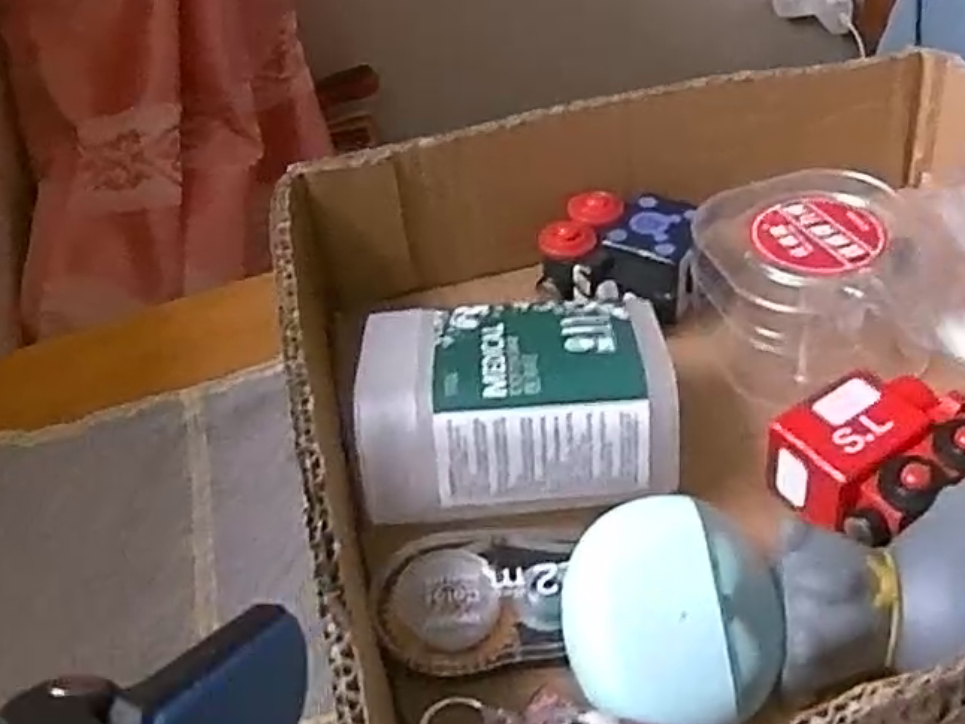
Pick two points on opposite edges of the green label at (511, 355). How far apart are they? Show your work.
Actual span ≈ 5.4 cm
Edge pixels: (432, 361), (638, 348)
Span in the image = √((638 − 432)² + (361 − 348)²) = 206 px
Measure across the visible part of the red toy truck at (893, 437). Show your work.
Actual span ≈ 5.6 cm
Edge pixels: (791, 505), (960, 394)
Span in the image = √((960 − 791)² + (505 − 394)²) = 202 px
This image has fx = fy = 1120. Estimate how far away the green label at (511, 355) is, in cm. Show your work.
Distance from the camera = focal length × actual span ÷ span in the image = 1120 × 5.4 ÷ 206 = 29.4 cm
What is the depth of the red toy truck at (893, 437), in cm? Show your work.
Distance from the camera = focal length × actual span ÷ span in the image = 1120 × 5.6 ÷ 202 = 31.0 cm
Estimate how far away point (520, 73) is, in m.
1.276
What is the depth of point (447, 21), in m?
1.201
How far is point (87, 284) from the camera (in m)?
0.763
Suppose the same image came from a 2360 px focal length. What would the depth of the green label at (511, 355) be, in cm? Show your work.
Distance from the camera = focal length × actual span ÷ span in the image = 2360 × 5.4 ÷ 206 = 61.9 cm
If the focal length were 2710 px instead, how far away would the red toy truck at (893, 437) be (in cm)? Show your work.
Distance from the camera = focal length × actual span ÷ span in the image = 2710 × 5.6 ÷ 202 = 75.1 cm
